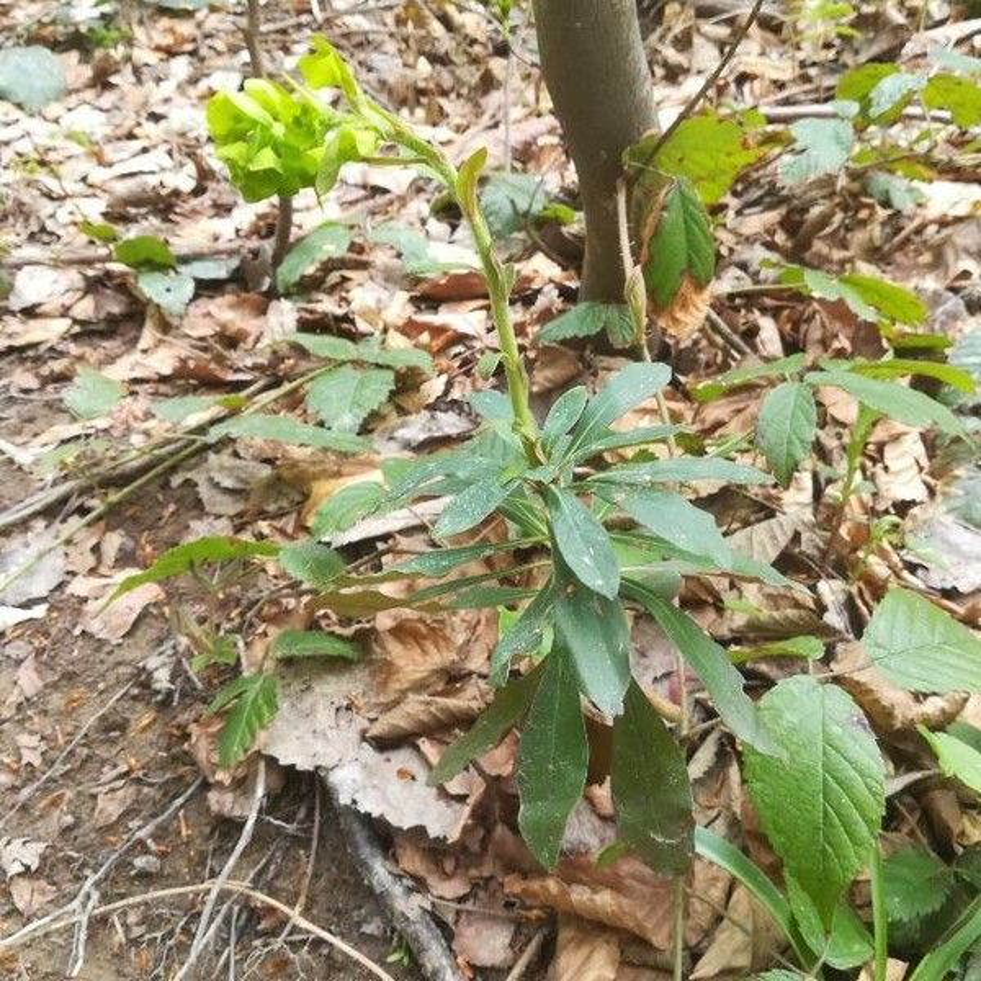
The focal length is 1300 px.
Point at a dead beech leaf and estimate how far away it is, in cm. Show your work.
Location: (891, 697)
Edges: (833, 666), (949, 723)
Apparent span = √((949 − 833)² + (723 − 666)²) = 129 px
Physical span ≈ 5.1 cm
Distance from the camera = focal length × physical span / apparent span = 1300 × 5.1 / 129 = 51.4 cm
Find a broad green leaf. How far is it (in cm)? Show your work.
Location: (816, 787)
Edges: (806, 676), (829, 921)
Apparent span = √((829 − 806)² + (921 − 676)²) = 246 px
Physical span ≈ 8.2 cm
Distance from the camera = focal length × physical span / apparent span = 1300 × 8.2 / 246 = 43.3 cm
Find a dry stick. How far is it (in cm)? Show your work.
Location: (224, 875)
Edges: (182, 980), (264, 759)
Apparent span = √((264 − 182)² + (980 − 759)²) = 236 px
Physical span ≈ 9.2 cm
Distance from the camera = focal length × physical span / apparent span = 1300 × 9.2 / 236 = 50.7 cm
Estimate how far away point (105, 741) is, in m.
0.581
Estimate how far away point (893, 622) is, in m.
0.471
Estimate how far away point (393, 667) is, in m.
0.570
